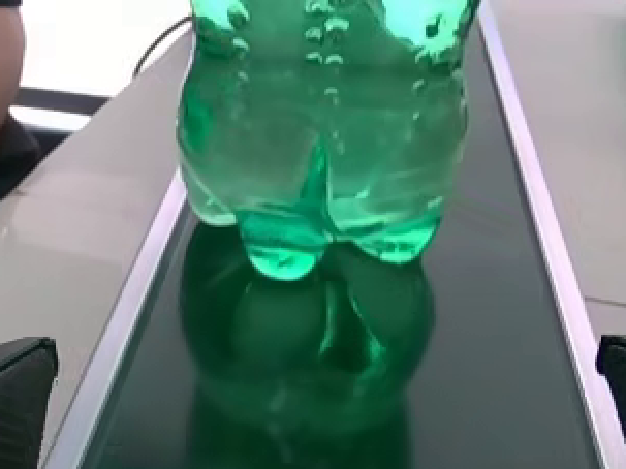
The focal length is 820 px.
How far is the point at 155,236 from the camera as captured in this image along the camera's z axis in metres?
0.192

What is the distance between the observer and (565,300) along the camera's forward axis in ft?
0.575

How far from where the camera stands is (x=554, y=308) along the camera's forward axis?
0.571ft

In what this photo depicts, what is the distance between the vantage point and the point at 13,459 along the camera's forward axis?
0.274 ft

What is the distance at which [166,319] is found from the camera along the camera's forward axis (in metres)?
0.164

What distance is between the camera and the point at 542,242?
0.196m

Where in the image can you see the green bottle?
(327,34)
